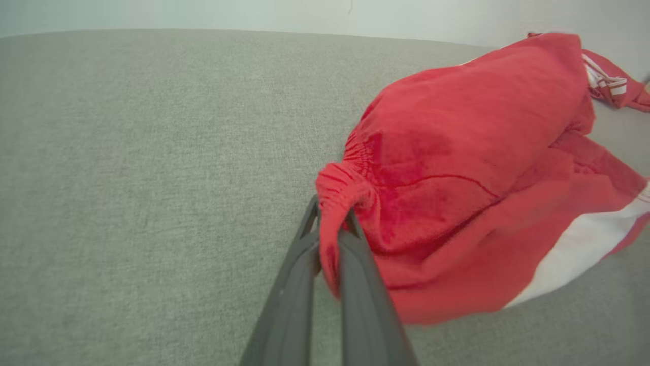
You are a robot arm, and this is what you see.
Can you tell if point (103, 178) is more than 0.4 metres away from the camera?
Nope.
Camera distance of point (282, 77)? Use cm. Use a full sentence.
From where the picture was taken, point (282, 77) is about 24.9 centimetres away.
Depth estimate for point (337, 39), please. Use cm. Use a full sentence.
The depth of point (337, 39) is 34.9 centimetres.
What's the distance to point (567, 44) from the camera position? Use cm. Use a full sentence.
Looking through the camera, point (567, 44) is about 19.2 centimetres away.
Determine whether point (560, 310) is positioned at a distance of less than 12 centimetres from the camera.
Nope.
